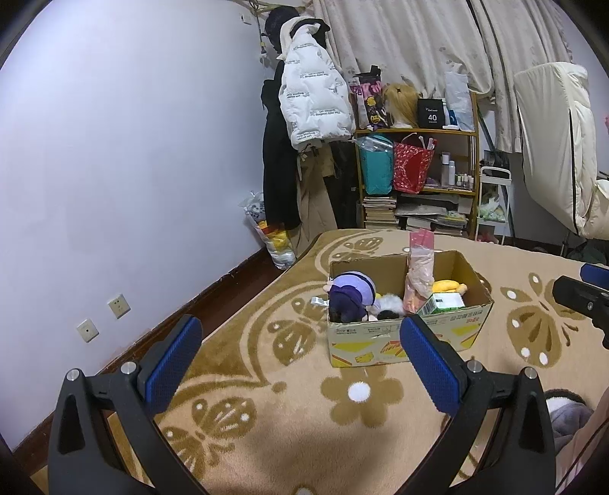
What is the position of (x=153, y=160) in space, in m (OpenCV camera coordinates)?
(-0.669, -0.397, 0.855)

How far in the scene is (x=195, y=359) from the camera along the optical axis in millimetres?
374

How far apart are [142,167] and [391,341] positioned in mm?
1093

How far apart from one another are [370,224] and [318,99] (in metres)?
0.759

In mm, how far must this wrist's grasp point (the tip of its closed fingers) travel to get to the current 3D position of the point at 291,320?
337

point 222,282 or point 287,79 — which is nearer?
point 287,79

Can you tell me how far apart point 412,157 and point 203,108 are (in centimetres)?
109.7

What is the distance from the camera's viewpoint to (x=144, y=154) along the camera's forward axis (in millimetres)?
811

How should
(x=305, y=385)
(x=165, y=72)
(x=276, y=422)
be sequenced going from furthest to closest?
(x=165, y=72) → (x=305, y=385) → (x=276, y=422)

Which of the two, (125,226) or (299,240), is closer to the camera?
(125,226)

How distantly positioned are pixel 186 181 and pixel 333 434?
114.5 centimetres

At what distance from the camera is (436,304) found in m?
0.254

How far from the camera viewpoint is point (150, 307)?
3.054 ft

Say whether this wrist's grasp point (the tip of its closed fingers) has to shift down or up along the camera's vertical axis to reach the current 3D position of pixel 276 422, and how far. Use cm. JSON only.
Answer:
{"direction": "down", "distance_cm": 19.9}

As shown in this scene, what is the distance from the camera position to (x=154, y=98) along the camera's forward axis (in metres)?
0.766

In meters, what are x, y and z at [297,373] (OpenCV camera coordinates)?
(-0.006, 0.194, 0.329)

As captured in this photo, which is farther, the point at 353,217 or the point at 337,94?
the point at 353,217

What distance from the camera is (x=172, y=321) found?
3.369 ft

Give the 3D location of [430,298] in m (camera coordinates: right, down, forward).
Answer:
(0.168, 0.064, 0.268)

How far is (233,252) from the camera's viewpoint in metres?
1.342

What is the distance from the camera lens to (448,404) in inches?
2.16

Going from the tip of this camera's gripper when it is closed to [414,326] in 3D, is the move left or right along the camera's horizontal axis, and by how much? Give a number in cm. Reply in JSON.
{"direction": "right", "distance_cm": 5.1}

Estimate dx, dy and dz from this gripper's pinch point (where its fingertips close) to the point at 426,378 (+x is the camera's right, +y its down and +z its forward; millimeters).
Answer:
(51, 18, -56)

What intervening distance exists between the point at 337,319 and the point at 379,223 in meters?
1.123

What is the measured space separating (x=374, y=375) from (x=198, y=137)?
1.218 m

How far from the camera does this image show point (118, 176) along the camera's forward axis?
2.399ft

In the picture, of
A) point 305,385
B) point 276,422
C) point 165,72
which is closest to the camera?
point 276,422
